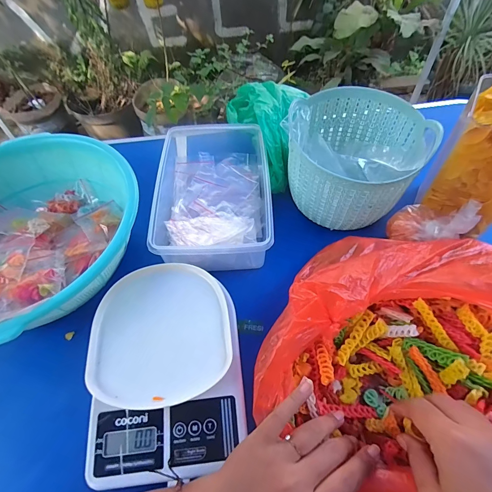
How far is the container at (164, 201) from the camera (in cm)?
45.8
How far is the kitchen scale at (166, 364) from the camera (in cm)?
33.5
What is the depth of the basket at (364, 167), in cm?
43.3
